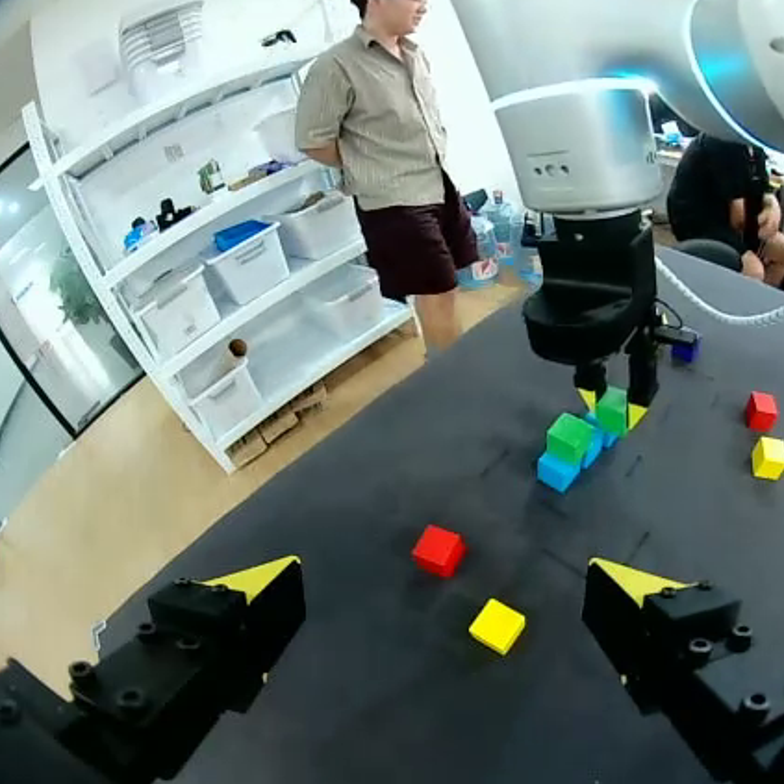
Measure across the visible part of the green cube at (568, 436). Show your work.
Real size ≈ 4.1 cm
Endpoints: (558, 458), (579, 417)
Size in the image = √((579 − 558)² + (458 − 417)²) = 46 px
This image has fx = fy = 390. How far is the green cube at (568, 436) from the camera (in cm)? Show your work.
Distance = focal length × real size / size in the image = 390 × 4.1 / 46 = 34.8 cm
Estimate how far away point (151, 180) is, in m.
1.070
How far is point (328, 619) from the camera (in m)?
0.304
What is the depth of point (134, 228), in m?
1.011
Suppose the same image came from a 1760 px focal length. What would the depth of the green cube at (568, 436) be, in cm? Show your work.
Distance = focal length × real size / size in the image = 1760 × 4.1 / 46 = 156.9 cm
